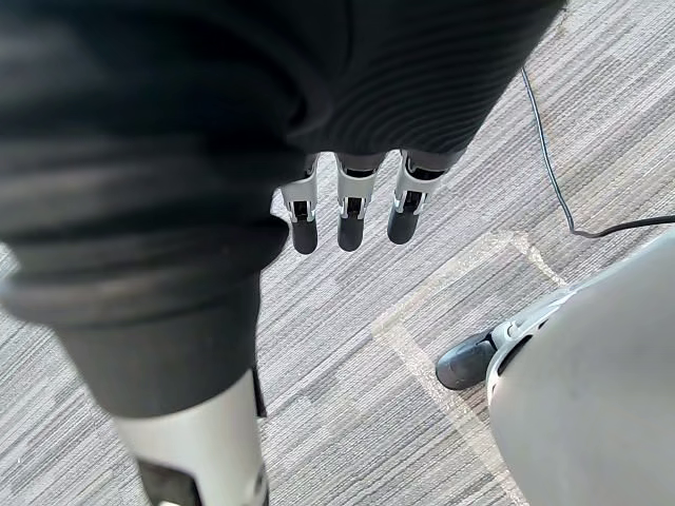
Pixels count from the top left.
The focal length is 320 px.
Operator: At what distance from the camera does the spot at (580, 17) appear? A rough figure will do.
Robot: 599 millimeters
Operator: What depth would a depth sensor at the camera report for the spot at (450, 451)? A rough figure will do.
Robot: 517 millimeters
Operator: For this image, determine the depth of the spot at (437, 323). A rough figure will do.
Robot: 561 millimeters
